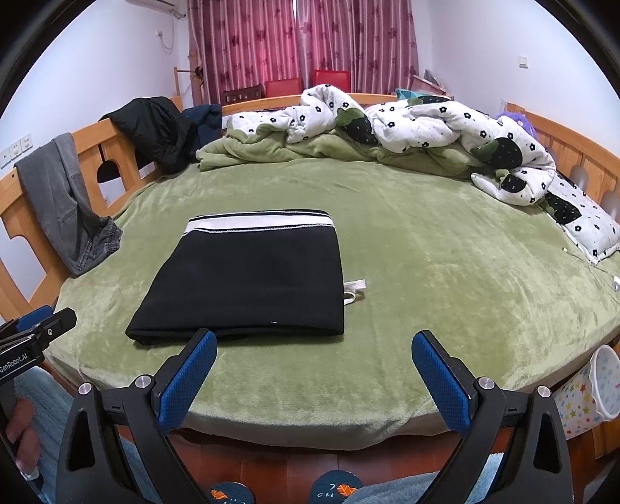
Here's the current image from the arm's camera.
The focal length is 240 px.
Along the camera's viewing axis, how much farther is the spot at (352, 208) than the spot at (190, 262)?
18.3 cm.
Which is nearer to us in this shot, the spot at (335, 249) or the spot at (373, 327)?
The spot at (373, 327).
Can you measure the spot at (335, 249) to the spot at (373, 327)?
13.1 cm.
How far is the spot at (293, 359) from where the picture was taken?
28.0 cm.
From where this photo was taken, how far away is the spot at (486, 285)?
34.1 cm.
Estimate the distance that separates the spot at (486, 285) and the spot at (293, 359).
34.5 cm.
